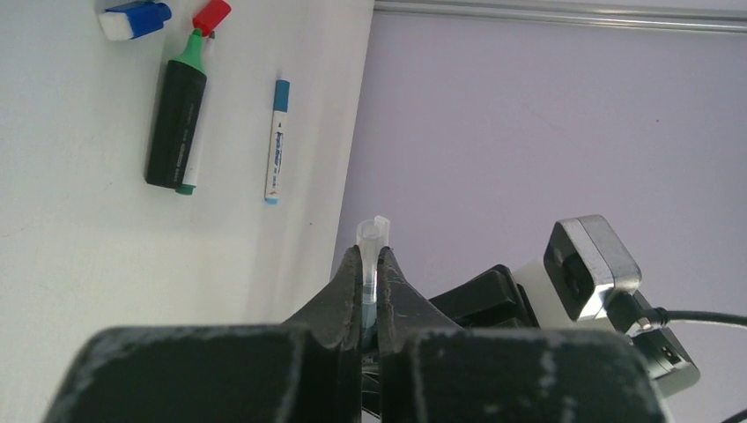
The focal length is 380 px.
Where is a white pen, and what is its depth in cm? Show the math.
Location: (281, 84)
Edge pixels: (271, 204), (283, 80)
Size in the image = √((283 - 271)² + (204 - 80)²) = 125 px
Physical size ≈ 12.2 cm
Depth = focal length · physical size / size in the image = 380 · 12.2 / 125 = 37.1 cm
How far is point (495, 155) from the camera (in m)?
0.731
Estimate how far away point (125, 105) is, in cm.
19.8
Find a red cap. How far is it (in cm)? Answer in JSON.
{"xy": [206, 21], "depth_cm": 24.2}
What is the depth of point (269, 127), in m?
0.367
